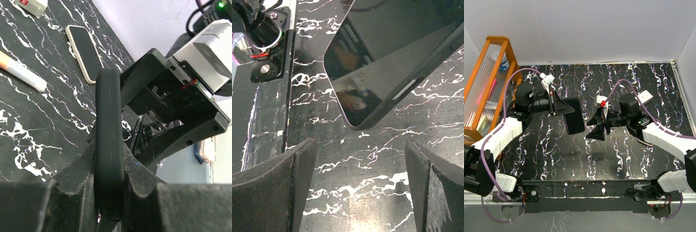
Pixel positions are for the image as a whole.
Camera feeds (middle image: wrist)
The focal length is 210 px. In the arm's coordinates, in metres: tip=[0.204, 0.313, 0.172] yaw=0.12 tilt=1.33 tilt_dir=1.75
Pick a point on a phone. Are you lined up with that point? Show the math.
Phone: pixel (392, 49)
Going straight down, the gripper lands at: (388, 179)
Offset right in the image ≈ 0.031 m
Offset up in the image ≈ 0.034 m
Image right, in the arm's axes = (cos(yaw), sin(yaw)) = (cos(0.12), sin(0.12)) = (0.993, 0.120)
Image up, in the arm's axes = (-sin(yaw), cos(yaw)) = (-0.120, 0.993)
Move = offset right * image right + offset up * image up = 0.031 * (0.993, 0.120) + 0.034 * (-0.120, 0.993) = (0.027, 0.037) m
New position = tip + move = (0.204, 0.313) + (0.027, 0.037) = (0.231, 0.350) m
Distance to move = sqrt(0.027^2 + 0.037^2) = 0.046 m
Lined up (within 0.02 m)? 0.046 >= 0.02, so no
